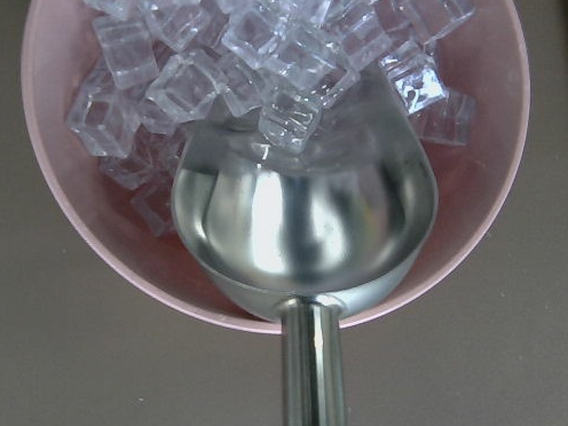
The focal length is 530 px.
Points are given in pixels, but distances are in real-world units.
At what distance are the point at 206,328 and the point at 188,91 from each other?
0.13 m

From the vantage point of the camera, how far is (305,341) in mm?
134

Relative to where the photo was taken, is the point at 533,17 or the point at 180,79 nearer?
the point at 180,79

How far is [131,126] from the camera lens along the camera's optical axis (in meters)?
0.23

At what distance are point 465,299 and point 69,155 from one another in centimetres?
22.6

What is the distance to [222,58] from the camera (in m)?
0.23

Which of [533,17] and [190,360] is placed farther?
[533,17]

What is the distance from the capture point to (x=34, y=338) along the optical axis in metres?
0.27

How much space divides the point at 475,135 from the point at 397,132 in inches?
3.97

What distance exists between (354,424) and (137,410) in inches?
4.58

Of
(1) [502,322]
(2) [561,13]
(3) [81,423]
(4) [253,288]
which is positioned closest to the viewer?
(4) [253,288]

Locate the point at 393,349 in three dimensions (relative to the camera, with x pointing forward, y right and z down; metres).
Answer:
(0.299, 0.061, 0.076)

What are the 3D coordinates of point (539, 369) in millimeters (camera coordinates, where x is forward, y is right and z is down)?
(311, 147, 90)

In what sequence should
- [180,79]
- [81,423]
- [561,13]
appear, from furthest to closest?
1. [561,13]
2. [81,423]
3. [180,79]

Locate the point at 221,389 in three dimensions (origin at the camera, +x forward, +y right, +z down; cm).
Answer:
(28.3, -3.3, 9.4)

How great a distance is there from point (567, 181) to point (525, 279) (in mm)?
66

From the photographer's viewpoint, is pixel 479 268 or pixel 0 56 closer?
pixel 0 56

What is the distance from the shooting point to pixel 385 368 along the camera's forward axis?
297 millimetres

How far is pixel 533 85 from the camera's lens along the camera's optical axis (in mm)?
324

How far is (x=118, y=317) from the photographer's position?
0.28m

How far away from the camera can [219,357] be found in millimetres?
284

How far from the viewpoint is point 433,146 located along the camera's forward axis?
0.26 m

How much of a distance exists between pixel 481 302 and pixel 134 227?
20.0cm
